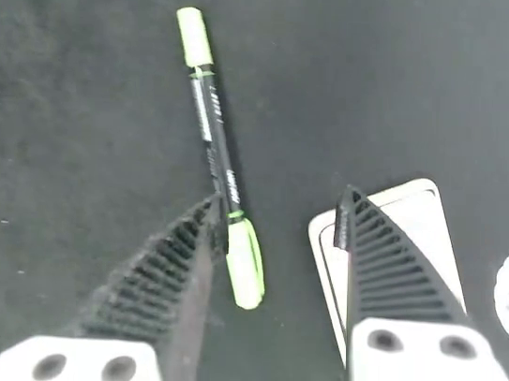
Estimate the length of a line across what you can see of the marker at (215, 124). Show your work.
True size ~ 14.2 cm
Edges: (192, 8), (253, 307)
Size in pixels = sqrt((253 - 192)**2 + (307 - 8)**2) = 305 px
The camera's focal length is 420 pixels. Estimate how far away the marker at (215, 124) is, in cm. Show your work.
Depth = focal length * true size / size in pixels = 420 * 14.2 / 305 = 19.6 cm
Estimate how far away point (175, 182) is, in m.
0.197
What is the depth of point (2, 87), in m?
0.177
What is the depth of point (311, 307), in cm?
21.7
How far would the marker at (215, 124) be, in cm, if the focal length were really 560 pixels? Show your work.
Depth = focal length * true size / size in pixels = 560 * 14.2 / 305 = 26.1 cm
